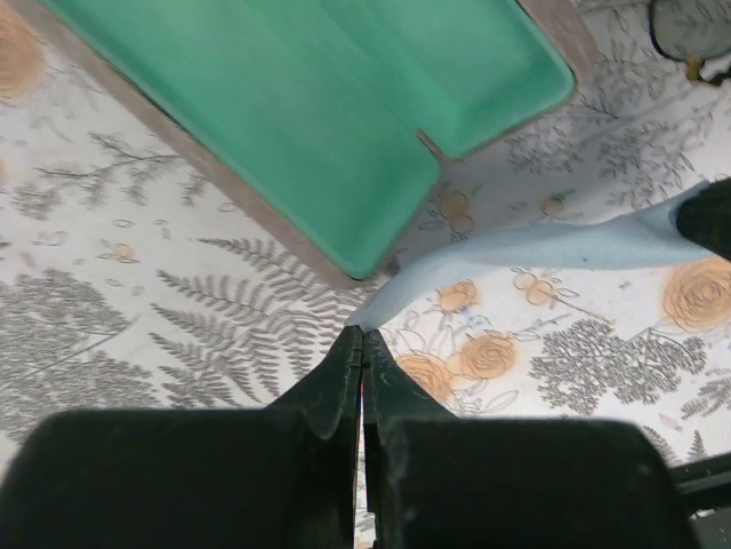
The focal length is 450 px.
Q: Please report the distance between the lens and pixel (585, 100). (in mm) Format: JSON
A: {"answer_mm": 175}
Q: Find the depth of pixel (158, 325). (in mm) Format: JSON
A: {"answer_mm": 229}
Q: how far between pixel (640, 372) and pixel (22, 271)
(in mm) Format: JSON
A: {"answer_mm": 317}
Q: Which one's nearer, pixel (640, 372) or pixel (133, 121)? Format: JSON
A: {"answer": "pixel (133, 121)"}
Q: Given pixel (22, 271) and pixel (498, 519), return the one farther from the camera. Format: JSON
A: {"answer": "pixel (22, 271)"}
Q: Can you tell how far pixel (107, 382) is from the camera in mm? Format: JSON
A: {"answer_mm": 247}
